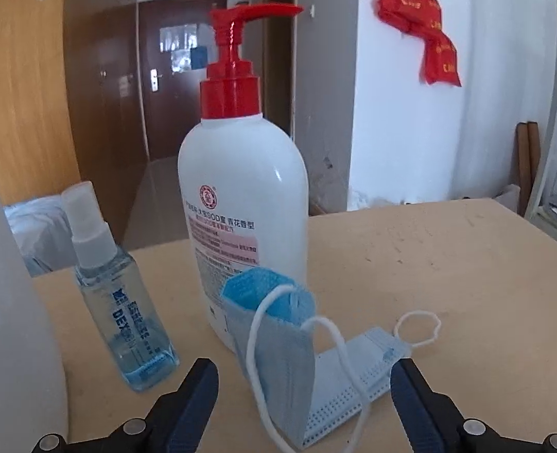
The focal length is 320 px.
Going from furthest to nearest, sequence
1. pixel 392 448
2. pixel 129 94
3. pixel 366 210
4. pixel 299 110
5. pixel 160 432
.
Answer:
pixel 129 94 > pixel 299 110 > pixel 366 210 > pixel 392 448 > pixel 160 432

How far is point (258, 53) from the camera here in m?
2.658

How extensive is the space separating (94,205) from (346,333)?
17.9 centimetres

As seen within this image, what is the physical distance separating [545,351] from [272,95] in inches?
110.09

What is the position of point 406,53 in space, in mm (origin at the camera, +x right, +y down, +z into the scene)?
(595, -877, 1303)

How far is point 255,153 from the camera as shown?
0.427 ft

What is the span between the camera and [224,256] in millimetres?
154

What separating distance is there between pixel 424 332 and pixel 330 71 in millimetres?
1608

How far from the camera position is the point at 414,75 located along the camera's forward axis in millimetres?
1366

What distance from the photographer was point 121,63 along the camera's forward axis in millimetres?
2194

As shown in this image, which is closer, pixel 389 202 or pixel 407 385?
pixel 407 385

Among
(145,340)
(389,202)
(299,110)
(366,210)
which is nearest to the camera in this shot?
(145,340)

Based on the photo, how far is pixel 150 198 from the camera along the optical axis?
250.8 centimetres

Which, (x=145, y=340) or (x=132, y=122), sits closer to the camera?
(x=145, y=340)

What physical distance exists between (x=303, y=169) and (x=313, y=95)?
1809 mm

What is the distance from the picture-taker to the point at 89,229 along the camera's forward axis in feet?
0.447

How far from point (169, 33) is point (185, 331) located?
12.690 ft

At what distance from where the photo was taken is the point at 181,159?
153 mm

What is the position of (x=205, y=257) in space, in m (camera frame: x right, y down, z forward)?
(-0.039, 0.016, 0.166)

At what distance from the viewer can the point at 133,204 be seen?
2405 millimetres

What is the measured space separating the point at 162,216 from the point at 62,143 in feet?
3.616

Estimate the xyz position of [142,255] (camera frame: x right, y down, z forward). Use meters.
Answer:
(-0.144, 0.026, 0.315)

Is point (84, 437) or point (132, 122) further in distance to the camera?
point (132, 122)
